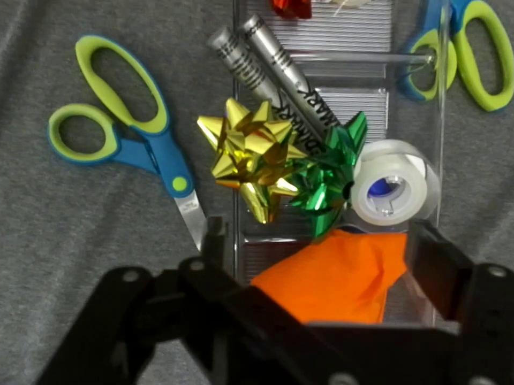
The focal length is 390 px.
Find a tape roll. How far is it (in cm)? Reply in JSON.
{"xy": [395, 189], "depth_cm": 23.8}
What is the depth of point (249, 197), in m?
0.201
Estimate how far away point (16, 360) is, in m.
0.287
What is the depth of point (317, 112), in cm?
23.3
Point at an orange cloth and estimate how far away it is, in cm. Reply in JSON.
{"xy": [328, 284], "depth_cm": 22.4}
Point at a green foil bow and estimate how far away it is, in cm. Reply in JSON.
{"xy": [324, 179], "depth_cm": 19.7}
